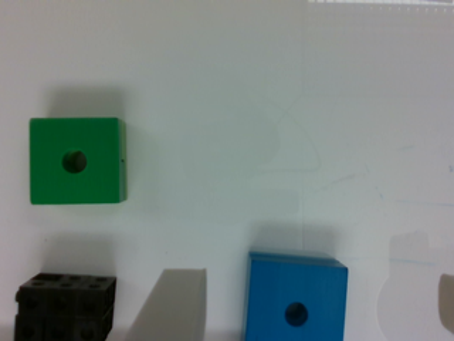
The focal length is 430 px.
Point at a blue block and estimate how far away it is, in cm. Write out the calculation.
Pixel: (297, 294)
Edge pixels: (247, 296), (344, 303)
Apparent size = √((344 − 247)² + (303 − 296)²) = 97 px
Actual size ≈ 6.9 cm
Distance from the camera = focal length × actual size / apparent size = 430 × 6.9 / 97 = 30.6 cm
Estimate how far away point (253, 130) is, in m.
0.336
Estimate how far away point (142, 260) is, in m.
0.333
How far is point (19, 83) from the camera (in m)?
0.328
